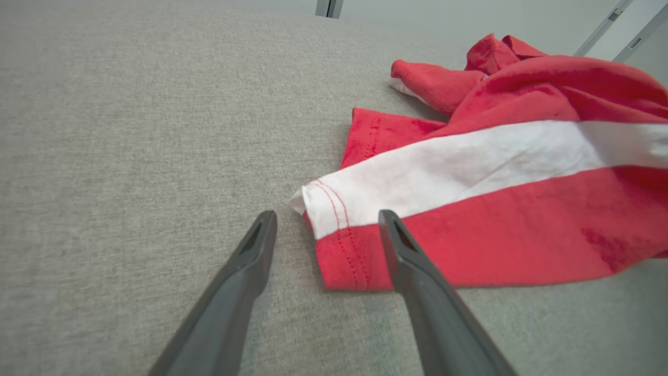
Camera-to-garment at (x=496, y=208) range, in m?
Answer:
0.155
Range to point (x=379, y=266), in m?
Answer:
0.117
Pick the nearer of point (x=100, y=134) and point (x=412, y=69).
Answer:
point (x=100, y=134)
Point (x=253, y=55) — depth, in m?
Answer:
0.204
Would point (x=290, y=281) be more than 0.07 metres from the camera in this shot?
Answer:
yes
